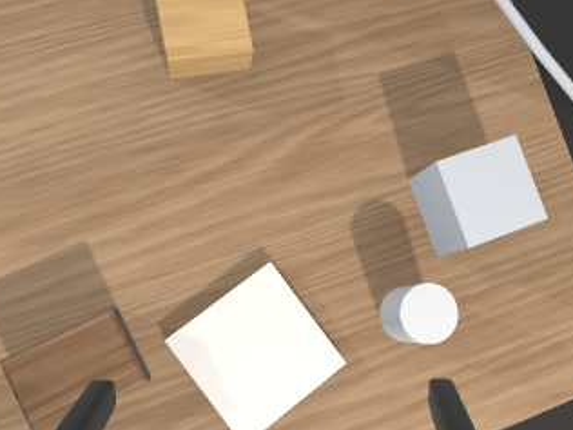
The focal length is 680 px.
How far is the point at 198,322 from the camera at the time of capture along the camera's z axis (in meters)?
0.268

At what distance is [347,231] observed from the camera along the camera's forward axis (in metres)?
0.288

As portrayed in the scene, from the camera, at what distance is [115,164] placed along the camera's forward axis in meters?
0.280

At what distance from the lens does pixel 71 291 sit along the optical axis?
0.886 ft

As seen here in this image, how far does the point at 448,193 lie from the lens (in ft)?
0.848

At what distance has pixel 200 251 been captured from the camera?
279 mm

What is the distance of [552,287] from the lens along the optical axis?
29.5 centimetres
